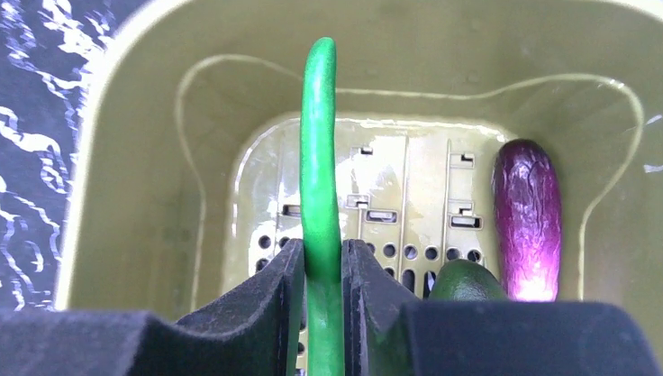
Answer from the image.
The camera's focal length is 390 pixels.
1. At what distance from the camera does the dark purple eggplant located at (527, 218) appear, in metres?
0.249 metres
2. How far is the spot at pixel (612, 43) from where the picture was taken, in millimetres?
172 millimetres
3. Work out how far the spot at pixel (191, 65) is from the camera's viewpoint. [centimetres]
19.8 centimetres
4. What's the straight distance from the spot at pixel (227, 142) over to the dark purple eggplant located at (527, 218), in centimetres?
20.7 centimetres
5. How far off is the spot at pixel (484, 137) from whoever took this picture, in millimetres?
291 millimetres
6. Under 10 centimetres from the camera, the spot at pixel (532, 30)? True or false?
False
